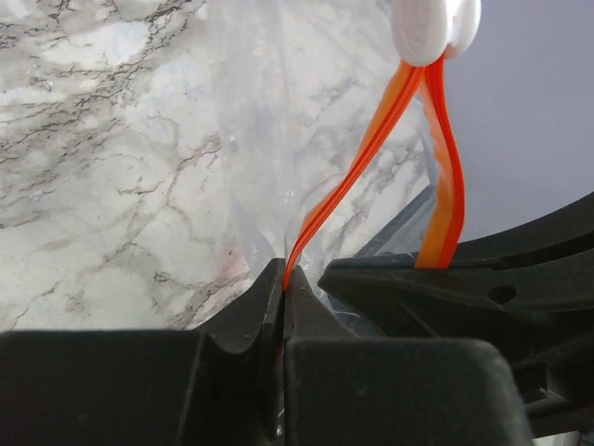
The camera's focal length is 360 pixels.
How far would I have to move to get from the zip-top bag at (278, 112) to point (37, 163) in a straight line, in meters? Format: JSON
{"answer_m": 0.21}
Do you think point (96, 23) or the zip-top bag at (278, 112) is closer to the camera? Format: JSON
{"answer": "point (96, 23)"}
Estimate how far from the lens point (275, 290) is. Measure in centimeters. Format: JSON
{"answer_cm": 11}
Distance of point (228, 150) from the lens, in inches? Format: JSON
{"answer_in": 13}
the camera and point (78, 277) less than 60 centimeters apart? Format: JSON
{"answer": true}
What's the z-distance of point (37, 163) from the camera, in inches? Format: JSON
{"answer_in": 9}
